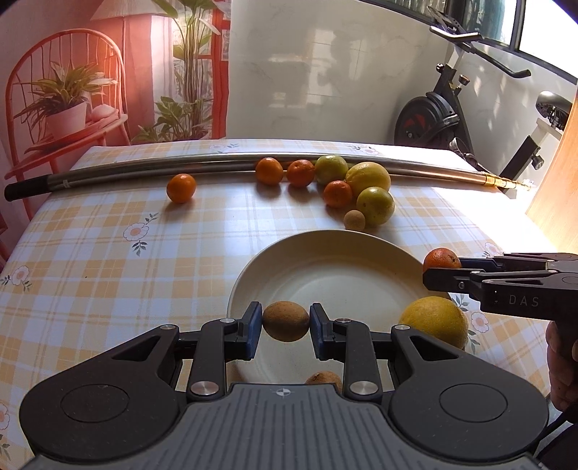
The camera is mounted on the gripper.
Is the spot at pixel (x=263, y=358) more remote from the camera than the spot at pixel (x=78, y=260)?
No.
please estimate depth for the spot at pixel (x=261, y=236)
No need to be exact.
12in.
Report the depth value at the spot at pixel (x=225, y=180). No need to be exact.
15in.
